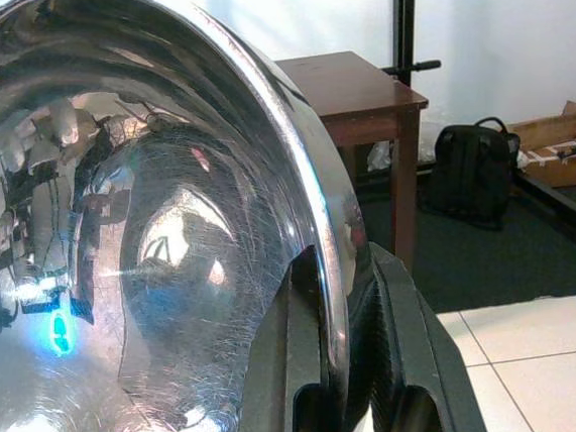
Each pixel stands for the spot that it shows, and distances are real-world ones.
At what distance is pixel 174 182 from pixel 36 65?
0.054 metres

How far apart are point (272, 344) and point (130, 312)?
0.092 m

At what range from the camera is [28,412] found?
0.155 meters

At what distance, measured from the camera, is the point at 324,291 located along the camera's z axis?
7.1 cm

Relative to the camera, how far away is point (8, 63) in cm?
12.1

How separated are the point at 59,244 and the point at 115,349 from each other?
45 millimetres

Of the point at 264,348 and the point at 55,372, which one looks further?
the point at 55,372

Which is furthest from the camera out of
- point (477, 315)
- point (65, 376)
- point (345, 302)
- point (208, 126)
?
point (477, 315)

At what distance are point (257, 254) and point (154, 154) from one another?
0.160ft

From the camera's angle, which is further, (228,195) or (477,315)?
(477,315)

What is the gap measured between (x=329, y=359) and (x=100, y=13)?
92 mm

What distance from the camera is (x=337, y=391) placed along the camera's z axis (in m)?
0.072

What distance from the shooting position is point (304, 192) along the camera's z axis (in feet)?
0.226

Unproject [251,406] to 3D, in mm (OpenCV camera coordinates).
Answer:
(-6, 30, 64)

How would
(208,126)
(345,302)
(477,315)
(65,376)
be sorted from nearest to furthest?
1. (345,302)
2. (208,126)
3. (65,376)
4. (477,315)

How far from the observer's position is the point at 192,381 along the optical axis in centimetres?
13.3

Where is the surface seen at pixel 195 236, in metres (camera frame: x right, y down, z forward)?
(-0.030, 0.006, 0.131)

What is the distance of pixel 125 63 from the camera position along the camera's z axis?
0.379 ft

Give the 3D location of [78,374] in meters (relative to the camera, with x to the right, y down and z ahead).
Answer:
(-0.078, 0.059, 0.153)

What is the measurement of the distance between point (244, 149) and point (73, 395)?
11.5 centimetres

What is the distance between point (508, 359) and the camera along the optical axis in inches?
35.86

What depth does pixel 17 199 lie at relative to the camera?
15.4 centimetres

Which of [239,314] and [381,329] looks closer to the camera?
[381,329]
